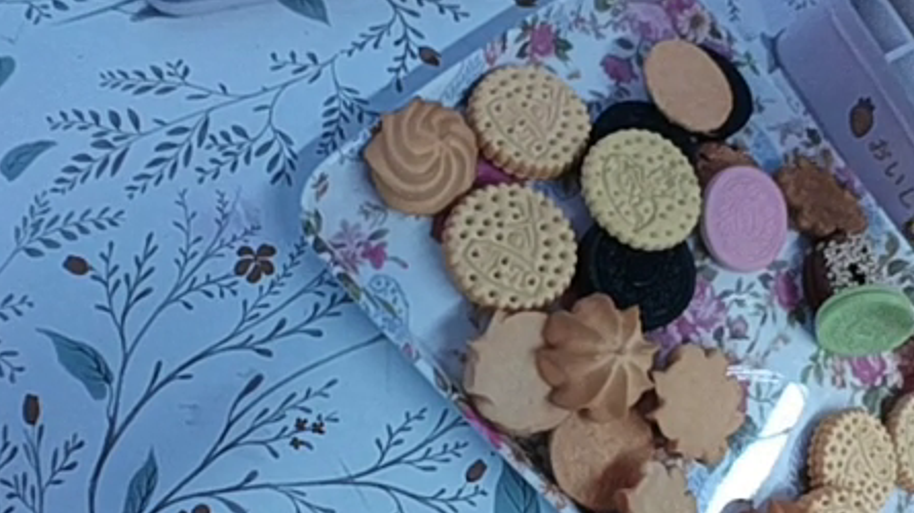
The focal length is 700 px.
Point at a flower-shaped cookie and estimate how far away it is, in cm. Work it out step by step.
Pixel: (594, 364)
Endpoints: (545, 336), (647, 375)
Size in the image = √((647 - 545)² + (375 - 336)²) = 109 px
True size ≈ 3.6 cm
Distance = focal length · true size / size in the image = 700 · 3.6 / 109 = 23.1 cm
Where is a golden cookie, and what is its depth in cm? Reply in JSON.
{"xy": [641, 185], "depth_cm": 25.4}
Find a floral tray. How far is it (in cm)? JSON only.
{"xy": [590, 35], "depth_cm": 29.2}
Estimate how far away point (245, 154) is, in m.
0.23
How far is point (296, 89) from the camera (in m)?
0.24
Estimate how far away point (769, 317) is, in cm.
28.7
